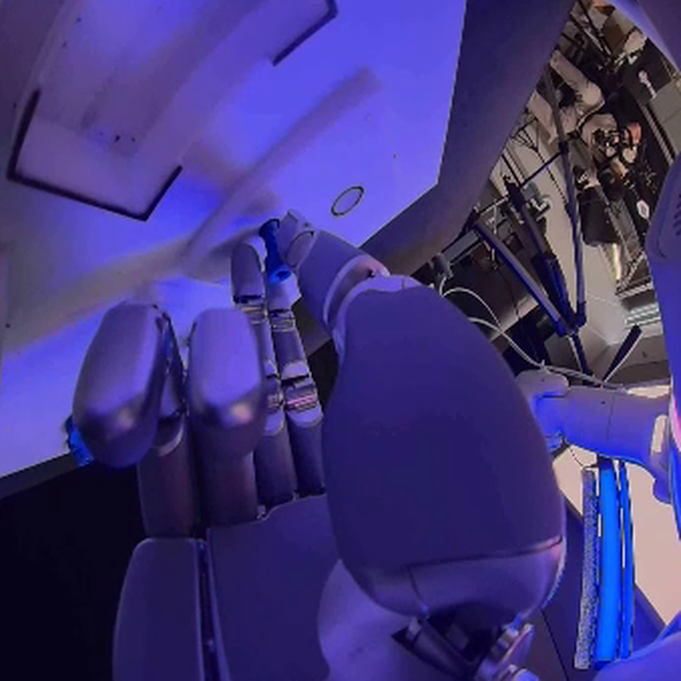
Camera-to-spot at pixel (141, 262) range?
9.5 cm
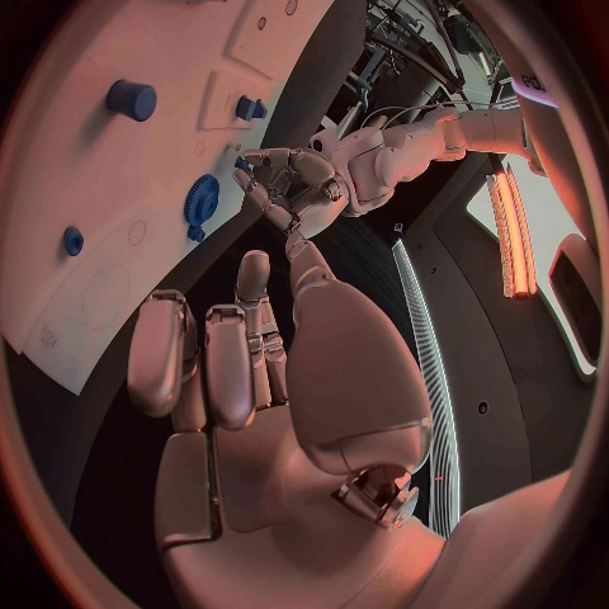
Camera-to-spot at pixel (187, 215) range?
17.9 cm
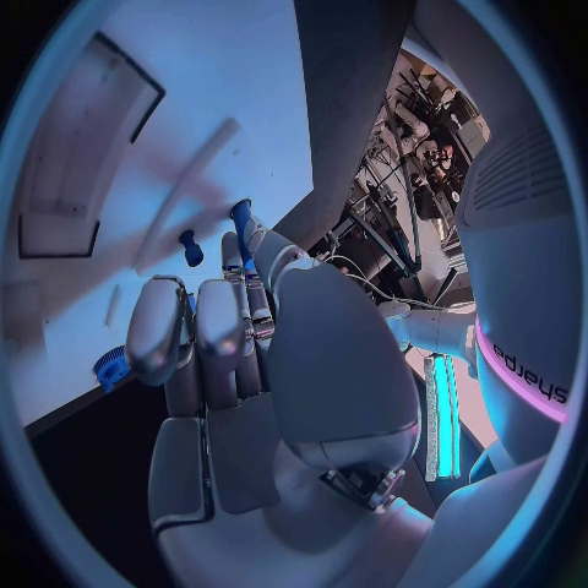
Camera-to-spot at pixel (310, 163) range?
16.5 cm
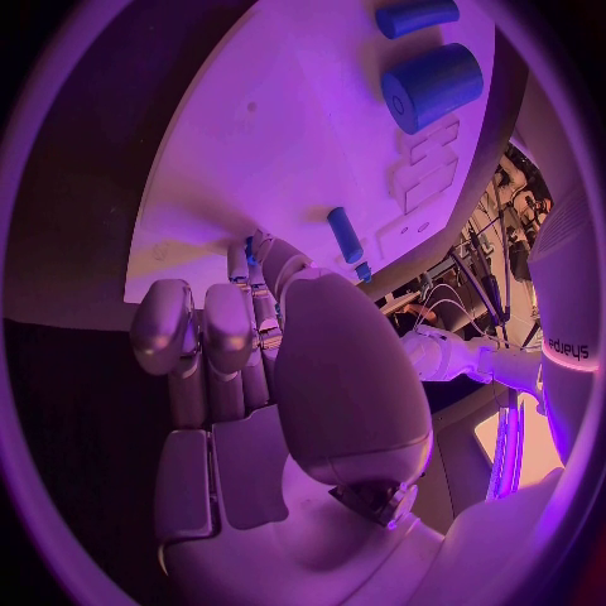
Camera-to-spot at pixel (230, 226) range?
11.8 cm
